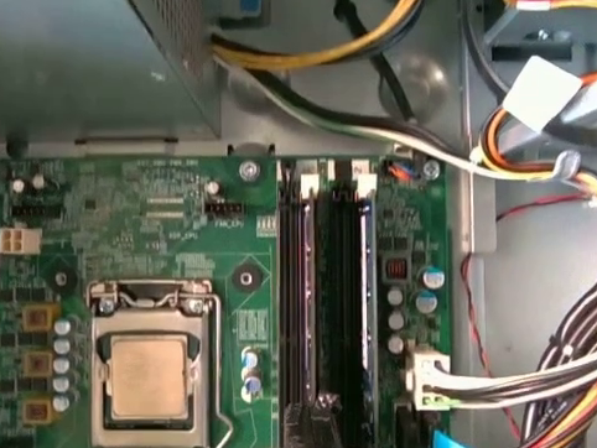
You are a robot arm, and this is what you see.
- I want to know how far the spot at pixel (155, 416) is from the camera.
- 188 millimetres
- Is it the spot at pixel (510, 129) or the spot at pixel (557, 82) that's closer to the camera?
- the spot at pixel (557, 82)
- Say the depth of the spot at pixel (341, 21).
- 215 millimetres
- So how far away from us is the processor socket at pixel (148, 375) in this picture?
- 188 millimetres
